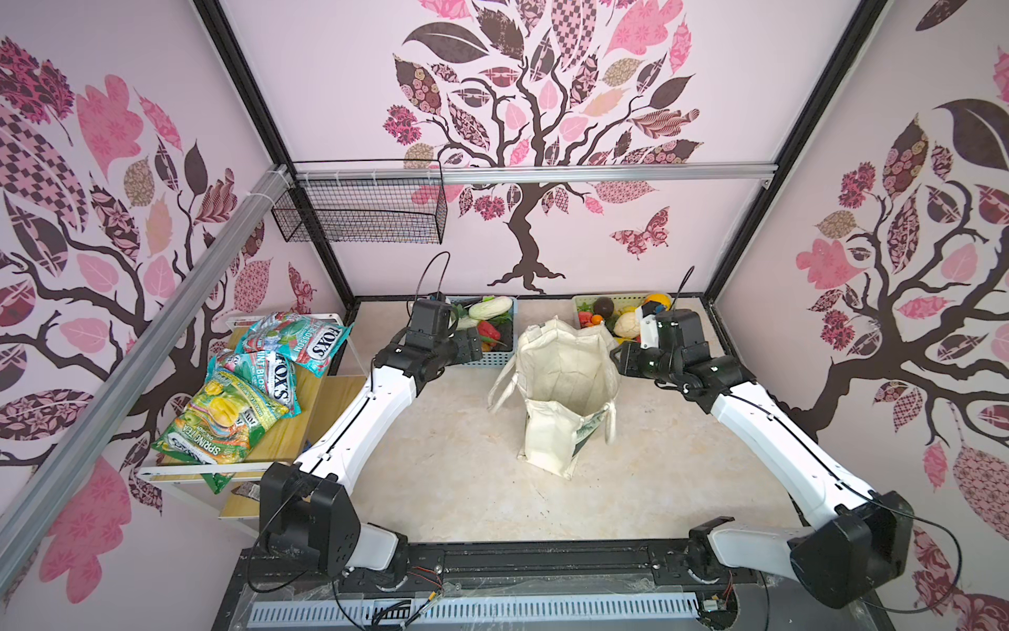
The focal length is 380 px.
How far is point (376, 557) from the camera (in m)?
0.604
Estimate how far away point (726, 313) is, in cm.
123.8
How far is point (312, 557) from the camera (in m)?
0.423
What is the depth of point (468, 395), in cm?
100.9
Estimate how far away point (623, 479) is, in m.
0.883
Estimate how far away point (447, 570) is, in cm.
76.4
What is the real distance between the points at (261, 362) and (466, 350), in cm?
33.7
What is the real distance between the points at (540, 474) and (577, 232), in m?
0.675
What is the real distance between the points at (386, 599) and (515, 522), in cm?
28.1
